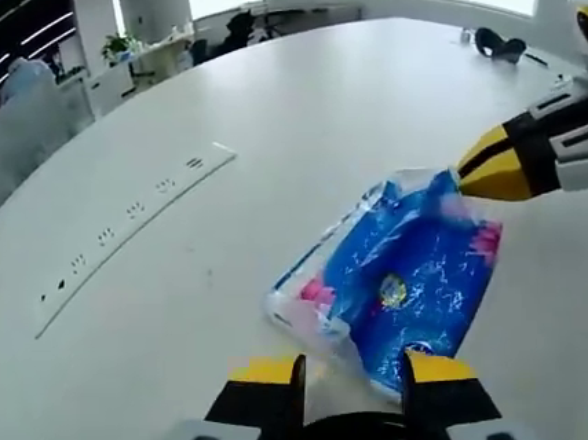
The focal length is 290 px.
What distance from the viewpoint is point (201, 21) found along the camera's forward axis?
2164 millimetres

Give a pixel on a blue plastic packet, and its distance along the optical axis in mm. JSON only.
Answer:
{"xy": [398, 279], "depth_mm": 150}

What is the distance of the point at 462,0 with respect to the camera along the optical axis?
4.286 feet

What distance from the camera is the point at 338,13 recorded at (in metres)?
1.730

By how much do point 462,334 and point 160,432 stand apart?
0.597ft

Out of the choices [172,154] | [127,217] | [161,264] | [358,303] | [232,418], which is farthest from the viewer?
[172,154]

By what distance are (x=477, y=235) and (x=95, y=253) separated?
12.85 inches

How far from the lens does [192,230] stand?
23.6cm

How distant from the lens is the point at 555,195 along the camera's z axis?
193 mm

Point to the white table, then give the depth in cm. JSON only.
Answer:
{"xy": [150, 348], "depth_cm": 16.3}

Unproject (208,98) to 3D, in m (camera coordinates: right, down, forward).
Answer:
(-0.161, -0.218, 0.482)

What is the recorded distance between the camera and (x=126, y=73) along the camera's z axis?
389.6 centimetres

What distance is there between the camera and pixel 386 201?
0.196 m

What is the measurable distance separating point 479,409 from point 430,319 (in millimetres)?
76

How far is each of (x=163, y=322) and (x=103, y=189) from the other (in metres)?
0.248

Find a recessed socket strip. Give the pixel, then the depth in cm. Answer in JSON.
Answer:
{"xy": [130, 224], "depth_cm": 25.9}

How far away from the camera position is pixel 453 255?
0.507 ft

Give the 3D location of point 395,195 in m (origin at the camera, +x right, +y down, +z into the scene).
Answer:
(0.070, -0.017, 0.193)

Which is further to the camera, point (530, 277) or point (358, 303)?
point (530, 277)

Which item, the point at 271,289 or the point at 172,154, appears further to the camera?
the point at 172,154
